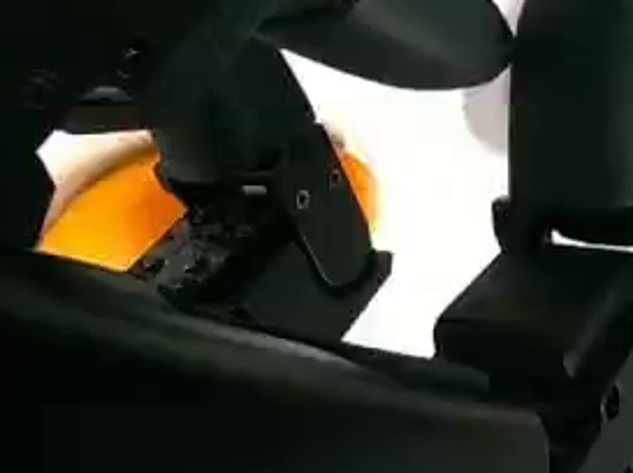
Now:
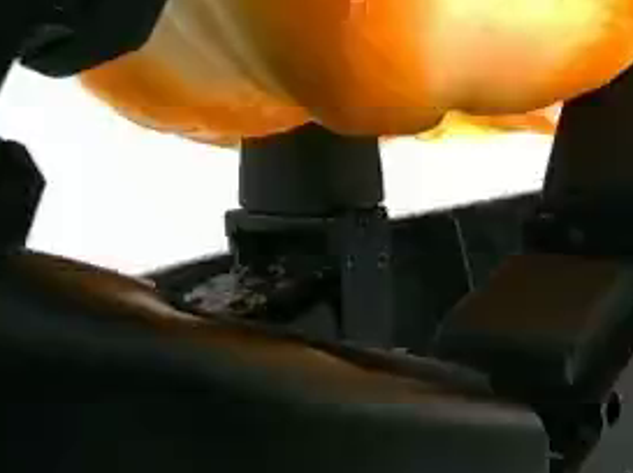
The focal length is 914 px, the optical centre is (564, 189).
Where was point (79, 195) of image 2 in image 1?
[427, 313]
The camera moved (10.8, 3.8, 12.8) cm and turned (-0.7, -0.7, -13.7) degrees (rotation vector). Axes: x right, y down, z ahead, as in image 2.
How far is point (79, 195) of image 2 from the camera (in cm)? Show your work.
Same point in image 1: (427, 313)
Lens distortion: small
With the camera's turn undone = (427, 313) rotated by (0.7, 0.7, 13.7) degrees = (414, 267)
Parallax in x = 414 - 79 = 335 px
Pixels from centre = 414 - 564 = -150 px
Depth = (focal length * move right - pixels from centre * move ahead) / parallax = (914 * 10.8 - (-150) * 12.8) / 335 = (9871.2 - (-1920)) / 335 = 11791.2 / 335 = 35.2 cm
